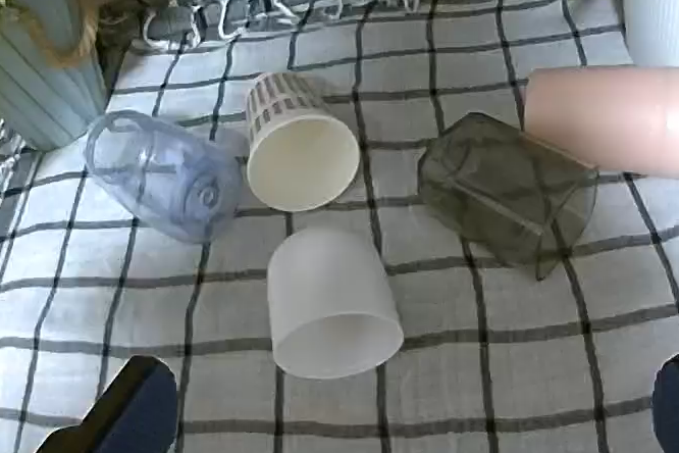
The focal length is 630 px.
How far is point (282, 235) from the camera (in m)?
0.41
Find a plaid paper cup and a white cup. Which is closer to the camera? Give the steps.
Plaid paper cup: pixel (297, 142), depth ≈ 39.2 cm
White cup: pixel (329, 302), depth ≈ 30.4 cm
Comparison: 30.4 < 39.2
Answer: white cup
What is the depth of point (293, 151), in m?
0.40
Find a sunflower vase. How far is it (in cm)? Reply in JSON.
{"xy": [38, 66], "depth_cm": 43.6}
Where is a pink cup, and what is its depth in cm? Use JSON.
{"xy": [608, 117], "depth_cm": 37.4}
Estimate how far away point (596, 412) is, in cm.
30.9
